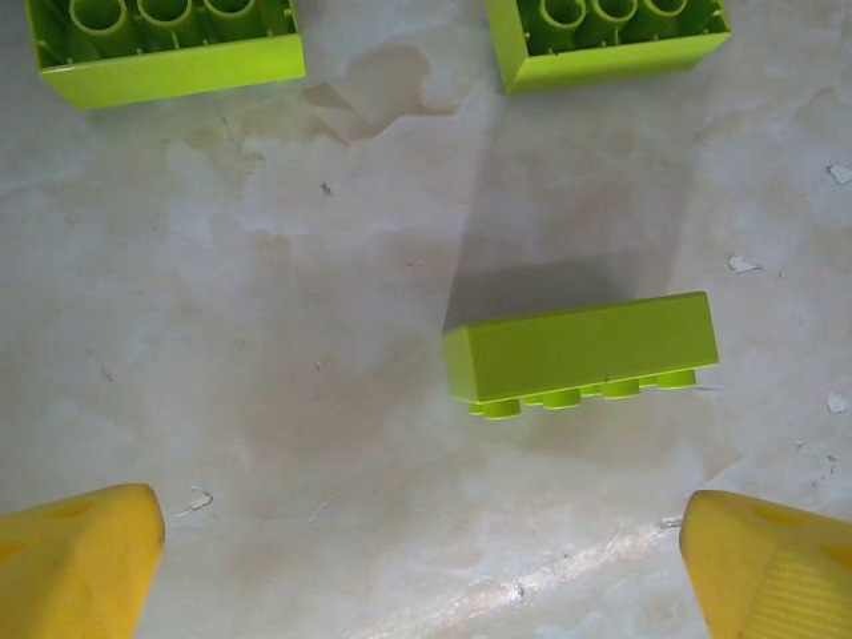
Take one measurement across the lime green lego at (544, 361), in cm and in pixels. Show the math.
Real span ≈ 6.7 cm
Edge pixels: (449, 377), (712, 334)
Span in the image = √((712 − 449)² + (377 − 334)²) = 266 px
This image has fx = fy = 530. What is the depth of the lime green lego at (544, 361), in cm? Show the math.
Distance = focal length × real span / span in the image = 530 × 6.7 / 266 = 13.3 cm
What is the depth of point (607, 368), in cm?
12.6
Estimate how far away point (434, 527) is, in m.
0.15
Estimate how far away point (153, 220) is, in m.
0.15
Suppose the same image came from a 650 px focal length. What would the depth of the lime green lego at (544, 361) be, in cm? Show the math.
Distance = focal length × real span / span in the image = 650 × 6.7 / 266 = 16.4 cm
